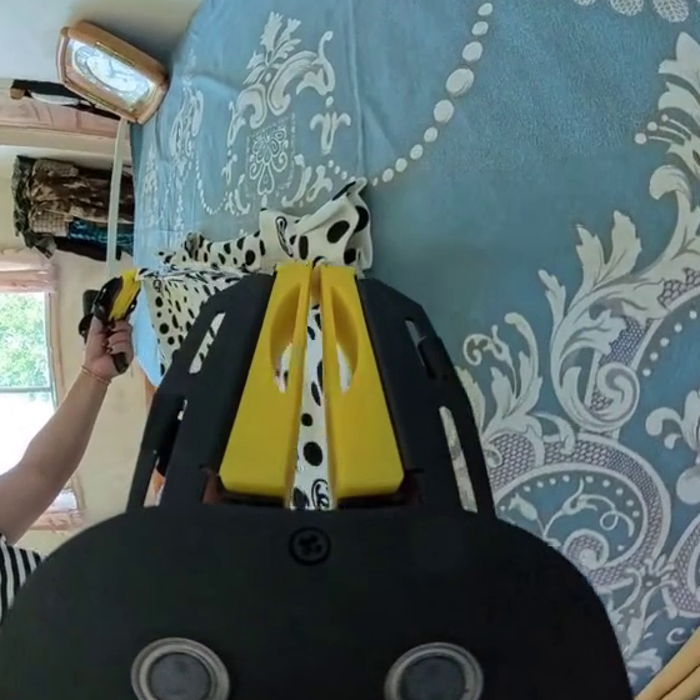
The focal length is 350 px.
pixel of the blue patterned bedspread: (583, 79)
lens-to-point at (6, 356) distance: 93in
